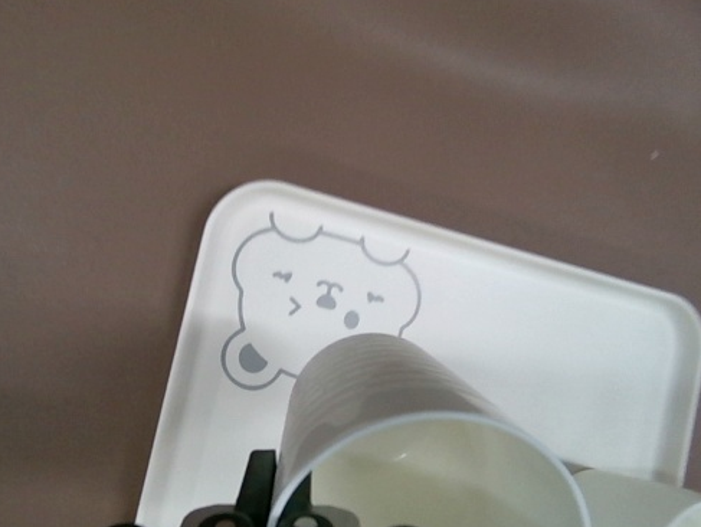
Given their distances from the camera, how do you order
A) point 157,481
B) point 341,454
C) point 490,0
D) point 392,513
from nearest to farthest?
point 392,513 → point 341,454 → point 157,481 → point 490,0

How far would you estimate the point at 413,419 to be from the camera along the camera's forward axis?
140 millimetres

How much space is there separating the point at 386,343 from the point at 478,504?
68 millimetres

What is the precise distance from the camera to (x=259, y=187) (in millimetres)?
276

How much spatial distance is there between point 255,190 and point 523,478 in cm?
17.8

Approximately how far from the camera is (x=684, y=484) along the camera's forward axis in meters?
0.354

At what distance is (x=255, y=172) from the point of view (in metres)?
0.286

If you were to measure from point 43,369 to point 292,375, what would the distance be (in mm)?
119

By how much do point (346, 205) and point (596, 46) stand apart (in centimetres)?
19.3

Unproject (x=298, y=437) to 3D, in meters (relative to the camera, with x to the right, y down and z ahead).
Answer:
(-0.014, 0.047, 0.148)

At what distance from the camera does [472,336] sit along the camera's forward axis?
31.2cm

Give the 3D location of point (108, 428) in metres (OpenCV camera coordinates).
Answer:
(-0.116, 0.079, 0.256)

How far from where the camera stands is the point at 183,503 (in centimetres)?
25.4

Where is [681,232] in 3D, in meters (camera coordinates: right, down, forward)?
(0.207, -0.019, 0.364)

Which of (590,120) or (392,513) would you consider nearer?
(392,513)

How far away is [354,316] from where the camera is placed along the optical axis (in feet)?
0.958

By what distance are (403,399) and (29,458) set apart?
19.6 centimetres

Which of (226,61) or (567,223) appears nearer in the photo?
(226,61)

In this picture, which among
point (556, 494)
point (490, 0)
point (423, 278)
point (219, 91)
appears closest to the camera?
point (556, 494)

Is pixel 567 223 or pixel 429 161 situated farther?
pixel 567 223

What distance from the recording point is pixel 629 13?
363mm

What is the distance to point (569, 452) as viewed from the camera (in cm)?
32.8

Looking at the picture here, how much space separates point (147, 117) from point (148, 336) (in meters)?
0.107
